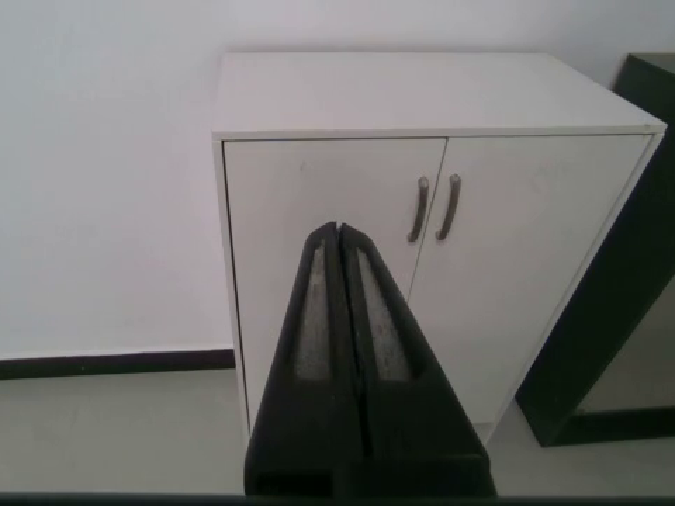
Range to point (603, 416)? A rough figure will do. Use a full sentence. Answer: From where the picture was taken, point (603, 416) is about 0.98 metres away.
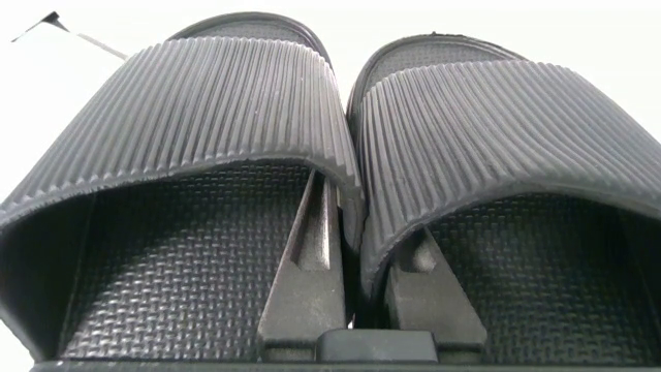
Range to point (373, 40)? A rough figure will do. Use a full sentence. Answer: From where the picture was taken, point (373, 40) is about 0.35 metres away.
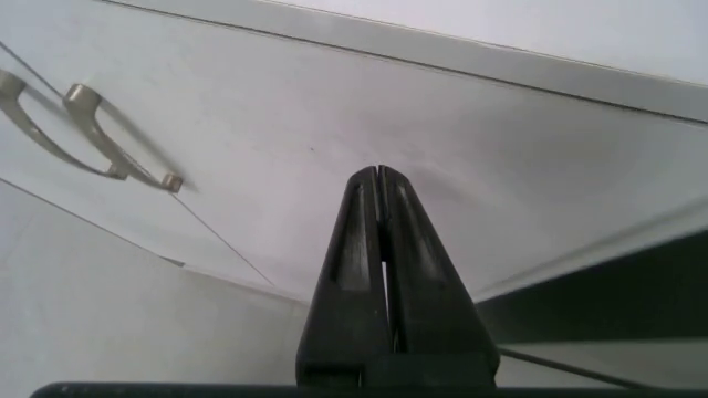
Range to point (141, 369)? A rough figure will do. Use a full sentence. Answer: From where the picture was taken, point (141, 369) is about 0.78 metres away.
